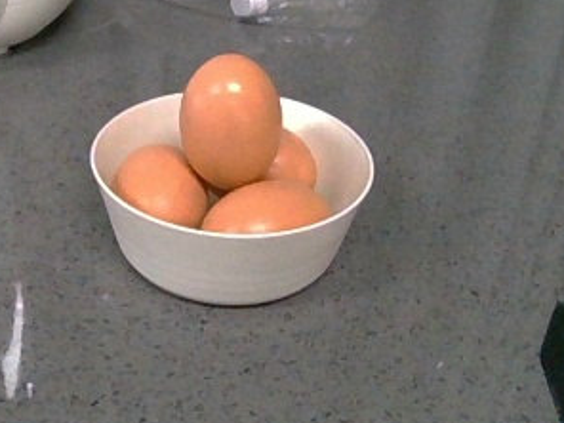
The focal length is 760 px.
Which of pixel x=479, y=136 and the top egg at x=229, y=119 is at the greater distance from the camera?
Pixel x=479, y=136 is the more distant one.

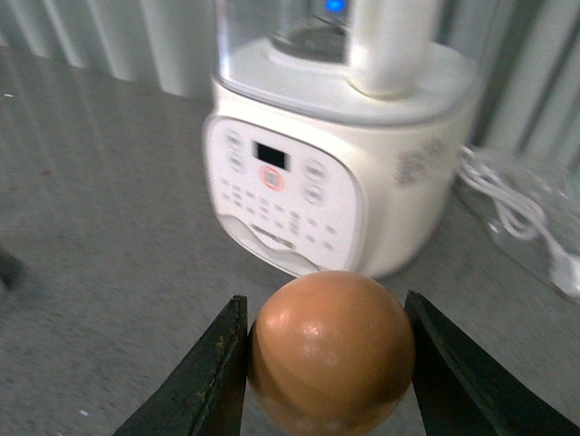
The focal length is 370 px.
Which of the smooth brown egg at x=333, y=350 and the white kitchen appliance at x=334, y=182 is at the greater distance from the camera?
The white kitchen appliance is the more distant one.

